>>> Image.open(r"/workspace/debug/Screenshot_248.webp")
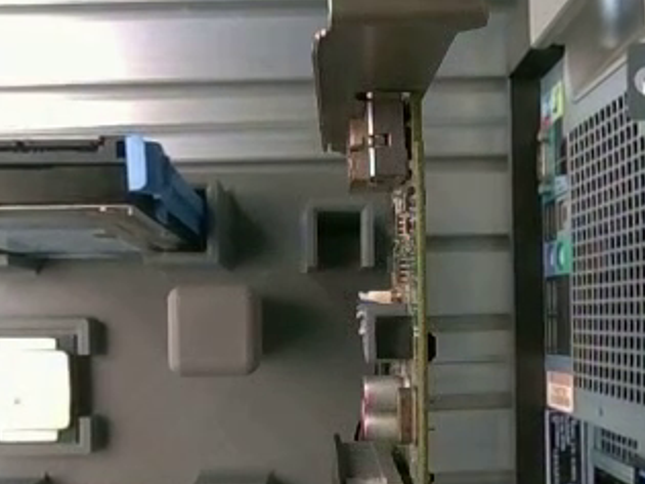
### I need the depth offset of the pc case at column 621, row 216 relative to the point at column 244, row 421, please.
about -3.8 inches

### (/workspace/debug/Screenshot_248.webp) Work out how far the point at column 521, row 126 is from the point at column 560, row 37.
about 2.2 inches

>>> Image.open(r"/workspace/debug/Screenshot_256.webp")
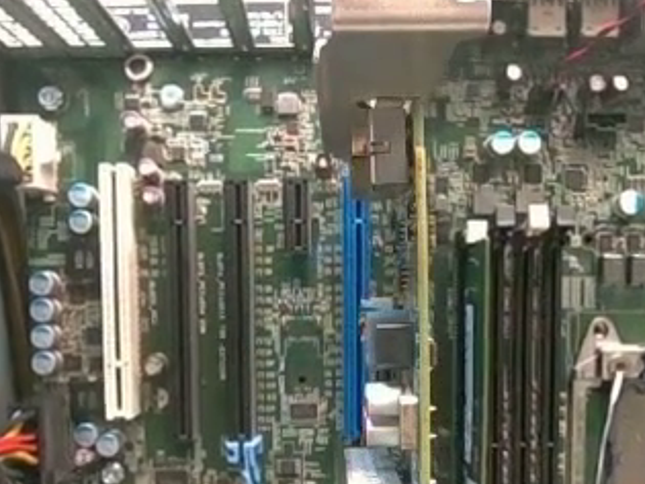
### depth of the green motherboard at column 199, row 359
about 11.1 inches

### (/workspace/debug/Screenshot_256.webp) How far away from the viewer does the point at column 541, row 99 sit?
about 11.3 inches

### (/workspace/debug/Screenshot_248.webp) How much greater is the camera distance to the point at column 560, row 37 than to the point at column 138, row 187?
about 4.1 inches

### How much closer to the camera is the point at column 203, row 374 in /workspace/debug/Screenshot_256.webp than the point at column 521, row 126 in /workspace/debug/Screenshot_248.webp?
4.4 inches

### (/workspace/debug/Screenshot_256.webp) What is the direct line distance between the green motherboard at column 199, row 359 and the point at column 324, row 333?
about 1.8 inches

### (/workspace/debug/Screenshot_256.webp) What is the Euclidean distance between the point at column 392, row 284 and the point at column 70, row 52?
about 5.3 inches

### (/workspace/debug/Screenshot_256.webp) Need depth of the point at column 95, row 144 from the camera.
about 11.3 inches

